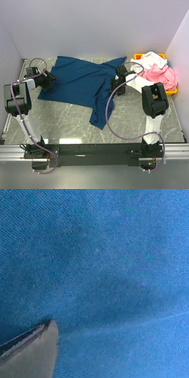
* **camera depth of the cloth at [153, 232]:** 17.6 cm
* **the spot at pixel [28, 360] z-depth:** 12.3 cm
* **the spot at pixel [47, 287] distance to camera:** 14.9 cm
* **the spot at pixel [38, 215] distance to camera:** 13.6 cm
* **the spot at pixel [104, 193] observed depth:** 15.1 cm
